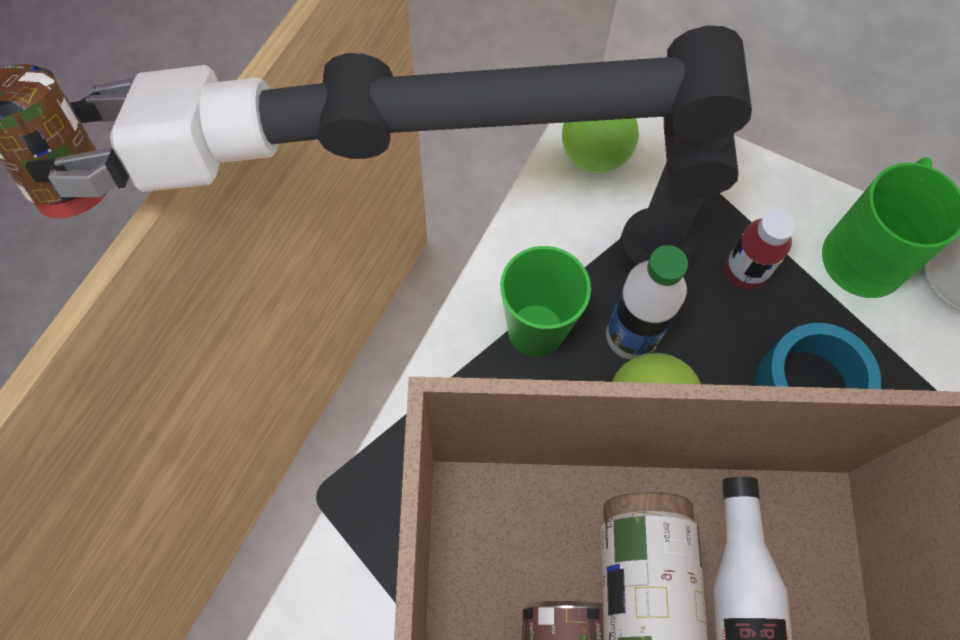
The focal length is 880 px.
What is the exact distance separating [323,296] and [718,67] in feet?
2.451

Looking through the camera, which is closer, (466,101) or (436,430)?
(466,101)

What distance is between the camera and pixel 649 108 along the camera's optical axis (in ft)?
2.049

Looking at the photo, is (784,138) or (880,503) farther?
(784,138)

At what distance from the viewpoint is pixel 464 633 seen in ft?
2.441

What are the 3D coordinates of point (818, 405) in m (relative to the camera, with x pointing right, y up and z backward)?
(0.234, -0.059, -0.605)

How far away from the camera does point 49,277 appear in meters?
1.570

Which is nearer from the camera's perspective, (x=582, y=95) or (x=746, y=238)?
(x=582, y=95)

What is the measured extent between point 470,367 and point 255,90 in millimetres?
322

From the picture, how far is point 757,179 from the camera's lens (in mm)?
919

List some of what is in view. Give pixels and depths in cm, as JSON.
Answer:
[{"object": "cup", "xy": [543, 298], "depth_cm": 84.2}]

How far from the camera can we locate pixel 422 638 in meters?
0.685

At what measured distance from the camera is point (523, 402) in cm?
61.5

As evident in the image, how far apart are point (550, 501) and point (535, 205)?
30.4 centimetres

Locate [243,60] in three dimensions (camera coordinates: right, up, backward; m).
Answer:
(-0.473, 0.519, -1.752)

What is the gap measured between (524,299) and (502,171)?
2.852ft

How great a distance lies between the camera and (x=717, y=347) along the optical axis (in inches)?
33.35

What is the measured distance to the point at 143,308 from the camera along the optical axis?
798mm
